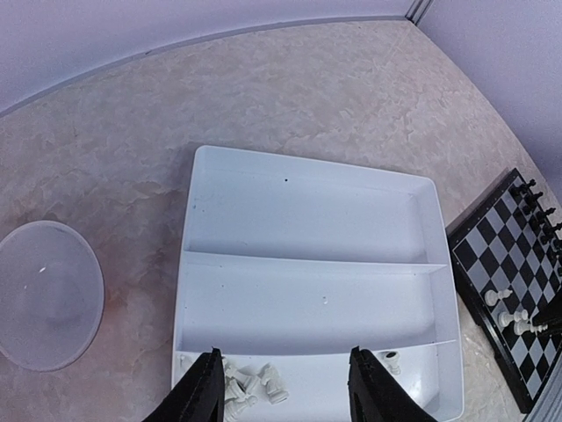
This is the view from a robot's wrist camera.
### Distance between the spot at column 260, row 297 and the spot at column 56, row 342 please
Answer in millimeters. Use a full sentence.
distance from the spot at column 260, row 297 to the spot at column 56, row 342 is roughly 183 mm

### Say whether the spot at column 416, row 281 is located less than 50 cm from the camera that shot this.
yes

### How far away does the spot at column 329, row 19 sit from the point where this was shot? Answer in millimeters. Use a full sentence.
The depth of the spot at column 329, row 19 is 514 mm.

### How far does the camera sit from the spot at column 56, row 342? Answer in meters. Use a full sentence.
From where the picture was taken, the spot at column 56, row 342 is about 0.19 m away.

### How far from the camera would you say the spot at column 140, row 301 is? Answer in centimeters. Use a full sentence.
The spot at column 140, row 301 sits 24 cm from the camera.

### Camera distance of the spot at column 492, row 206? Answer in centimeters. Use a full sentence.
Measured from the camera, the spot at column 492, row 206 is 38 cm away.

